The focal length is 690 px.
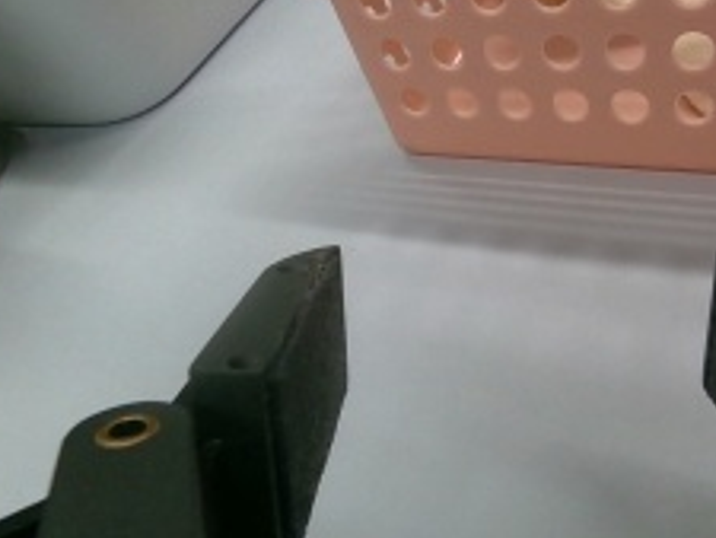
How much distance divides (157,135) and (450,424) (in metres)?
0.178

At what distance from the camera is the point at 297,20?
0.985 feet

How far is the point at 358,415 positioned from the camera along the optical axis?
15.6 centimetres

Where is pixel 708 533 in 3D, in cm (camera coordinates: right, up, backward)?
(6.0, -4.6, -11.2)

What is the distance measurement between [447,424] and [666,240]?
6.8 centimetres

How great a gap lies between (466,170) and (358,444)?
0.087 meters

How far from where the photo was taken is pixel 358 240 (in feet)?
0.638

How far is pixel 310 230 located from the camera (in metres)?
0.204

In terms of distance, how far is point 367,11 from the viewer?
17.2 centimetres

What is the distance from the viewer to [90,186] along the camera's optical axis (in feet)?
0.858

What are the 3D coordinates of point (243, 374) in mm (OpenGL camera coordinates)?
(-10, -10, -68)

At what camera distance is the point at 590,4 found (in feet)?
0.463

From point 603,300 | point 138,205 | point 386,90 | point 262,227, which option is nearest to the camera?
point 603,300

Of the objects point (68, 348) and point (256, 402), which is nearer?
point (256, 402)

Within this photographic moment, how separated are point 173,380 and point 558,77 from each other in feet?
0.396

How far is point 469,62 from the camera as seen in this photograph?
0.554 ft

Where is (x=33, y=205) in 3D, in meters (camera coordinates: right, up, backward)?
(-0.113, 0.023, -0.266)

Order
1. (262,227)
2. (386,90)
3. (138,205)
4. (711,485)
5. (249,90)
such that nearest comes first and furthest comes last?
1. (711,485)
2. (386,90)
3. (262,227)
4. (138,205)
5. (249,90)

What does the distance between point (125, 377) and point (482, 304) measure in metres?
0.094

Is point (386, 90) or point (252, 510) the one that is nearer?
point (252, 510)

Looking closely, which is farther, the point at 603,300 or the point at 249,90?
the point at 249,90

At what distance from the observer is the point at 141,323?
202mm

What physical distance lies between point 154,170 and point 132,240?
1.38 inches
